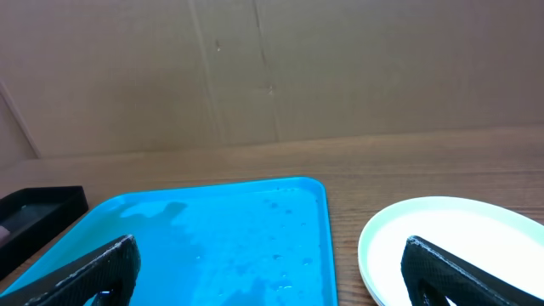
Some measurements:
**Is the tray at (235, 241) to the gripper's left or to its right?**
left

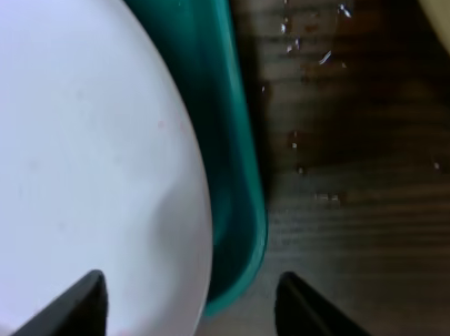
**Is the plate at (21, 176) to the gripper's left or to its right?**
left

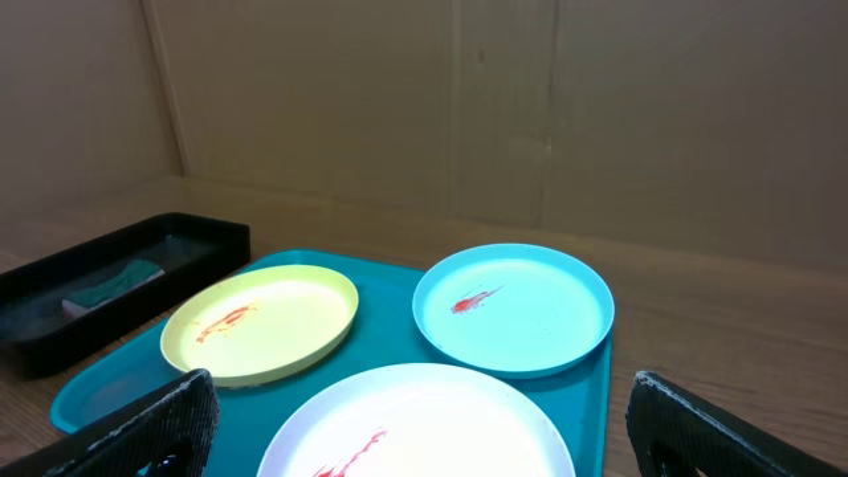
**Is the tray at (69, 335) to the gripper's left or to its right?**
left

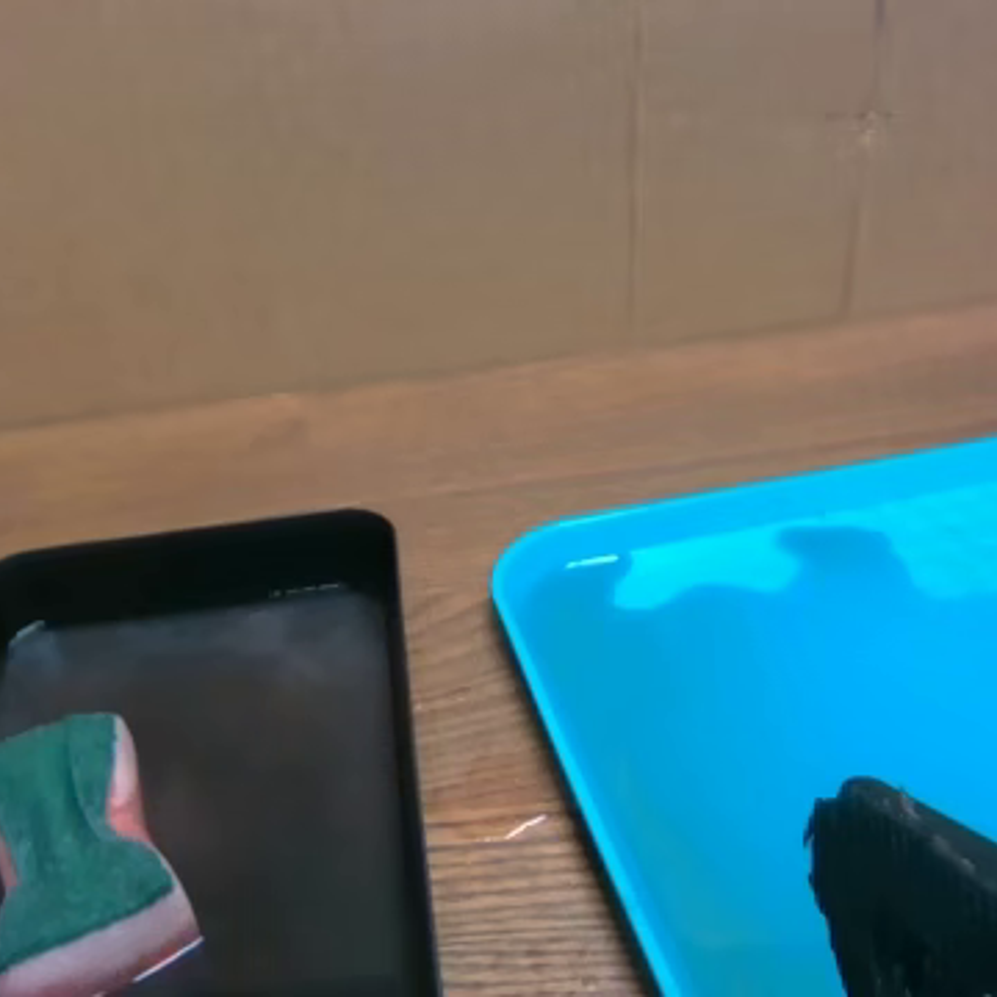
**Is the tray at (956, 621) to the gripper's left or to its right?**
right

